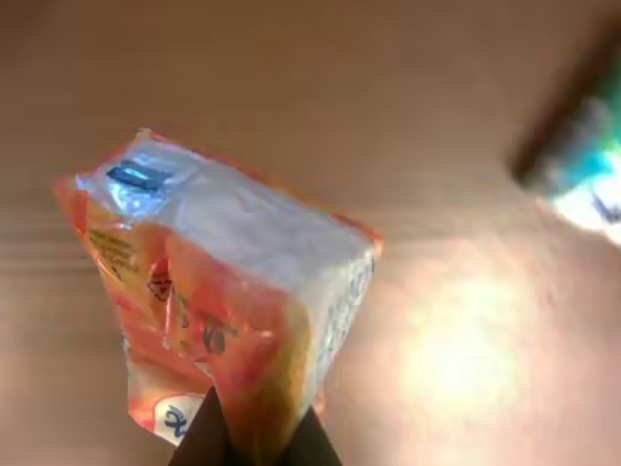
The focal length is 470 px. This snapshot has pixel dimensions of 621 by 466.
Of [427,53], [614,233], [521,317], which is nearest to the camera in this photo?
[427,53]

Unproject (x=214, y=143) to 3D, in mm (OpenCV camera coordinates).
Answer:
(-51, -48, 246)

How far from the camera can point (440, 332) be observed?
30.1 cm

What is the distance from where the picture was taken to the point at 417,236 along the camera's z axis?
27.6 centimetres

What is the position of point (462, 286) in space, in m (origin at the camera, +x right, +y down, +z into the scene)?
(0.089, 0.032, 0.291)

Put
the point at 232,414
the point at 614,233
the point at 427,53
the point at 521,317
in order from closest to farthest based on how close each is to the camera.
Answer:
1. the point at 232,414
2. the point at 427,53
3. the point at 614,233
4. the point at 521,317

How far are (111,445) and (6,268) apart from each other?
146mm

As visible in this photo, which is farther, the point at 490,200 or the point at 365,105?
the point at 490,200

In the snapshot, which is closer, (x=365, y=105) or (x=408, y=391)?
(x=365, y=105)

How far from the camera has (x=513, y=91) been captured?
0.827 ft

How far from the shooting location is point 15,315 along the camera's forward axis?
0.270 meters

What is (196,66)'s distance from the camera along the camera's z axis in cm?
23.1

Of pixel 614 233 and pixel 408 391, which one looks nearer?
pixel 614 233

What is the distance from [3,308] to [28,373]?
0.049 meters

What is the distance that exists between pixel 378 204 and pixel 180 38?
5.37 inches

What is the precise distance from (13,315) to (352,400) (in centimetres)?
22.5

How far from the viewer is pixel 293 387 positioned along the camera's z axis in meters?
0.073

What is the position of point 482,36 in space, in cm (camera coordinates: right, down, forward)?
(8.3, -9.6, 24.1)

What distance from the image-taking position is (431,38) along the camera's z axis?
23.9 cm

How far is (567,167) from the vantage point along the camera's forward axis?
26.3 centimetres

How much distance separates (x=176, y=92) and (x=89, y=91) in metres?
0.045

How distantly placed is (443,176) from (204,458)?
228 millimetres

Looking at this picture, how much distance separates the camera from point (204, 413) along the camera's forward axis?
0.252 feet
